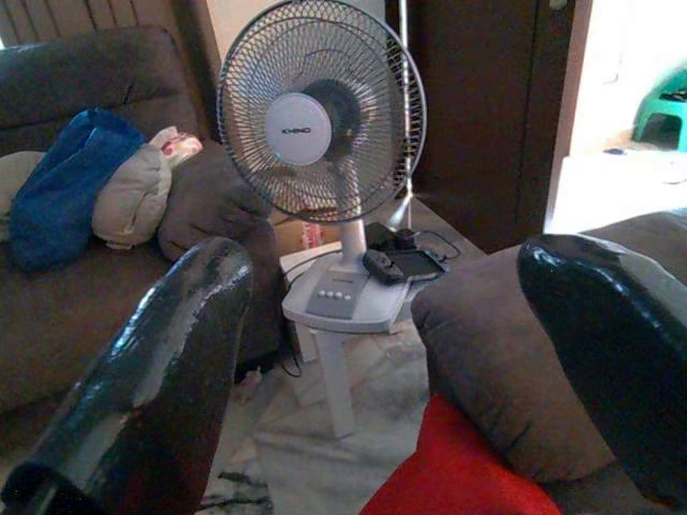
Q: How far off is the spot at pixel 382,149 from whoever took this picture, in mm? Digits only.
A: 677
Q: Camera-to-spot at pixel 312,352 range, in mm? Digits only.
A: 1223
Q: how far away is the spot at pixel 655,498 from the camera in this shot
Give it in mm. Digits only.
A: 70
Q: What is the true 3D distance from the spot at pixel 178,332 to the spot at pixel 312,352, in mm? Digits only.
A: 1192
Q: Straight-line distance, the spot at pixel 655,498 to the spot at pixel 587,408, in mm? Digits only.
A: 18
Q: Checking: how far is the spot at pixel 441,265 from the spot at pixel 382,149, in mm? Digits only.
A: 364
